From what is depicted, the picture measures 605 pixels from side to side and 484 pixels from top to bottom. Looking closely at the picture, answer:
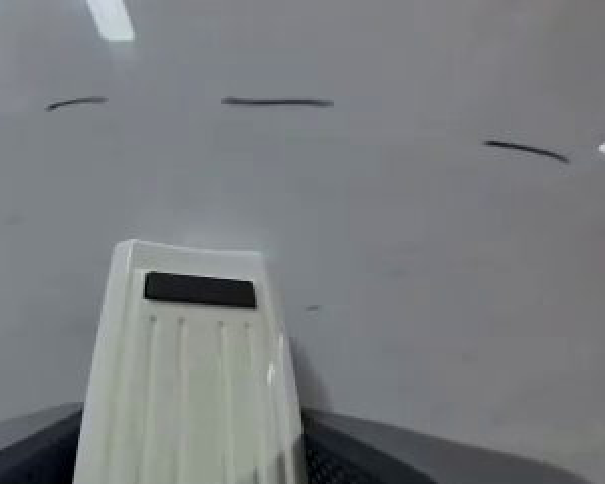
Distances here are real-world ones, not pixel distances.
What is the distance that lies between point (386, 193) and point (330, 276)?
4.1cm

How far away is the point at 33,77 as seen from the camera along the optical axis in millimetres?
128

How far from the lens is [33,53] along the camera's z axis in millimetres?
133

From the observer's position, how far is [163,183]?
11.9 centimetres

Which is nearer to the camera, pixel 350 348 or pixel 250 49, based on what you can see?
pixel 350 348

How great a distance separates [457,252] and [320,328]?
0.208 ft

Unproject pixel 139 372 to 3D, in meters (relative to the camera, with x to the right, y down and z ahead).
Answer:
(-0.037, 0.033, 0.062)

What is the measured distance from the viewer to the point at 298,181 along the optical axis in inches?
4.94

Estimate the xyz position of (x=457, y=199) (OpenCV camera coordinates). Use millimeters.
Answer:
(66, -17, 132)

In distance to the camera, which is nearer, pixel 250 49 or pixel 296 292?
pixel 296 292

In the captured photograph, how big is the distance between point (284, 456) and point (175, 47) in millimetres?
188

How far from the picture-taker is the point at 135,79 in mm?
132

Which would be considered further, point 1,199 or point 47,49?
point 47,49

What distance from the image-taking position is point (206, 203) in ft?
0.389

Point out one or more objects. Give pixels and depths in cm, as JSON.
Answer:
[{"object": "dashes", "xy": [266, 103], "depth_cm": 13.3}, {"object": "eraser", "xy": [189, 428], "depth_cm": 6.3}]

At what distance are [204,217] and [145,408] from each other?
0.076 metres

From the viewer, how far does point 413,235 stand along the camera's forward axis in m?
0.126

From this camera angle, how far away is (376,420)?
0.401 feet
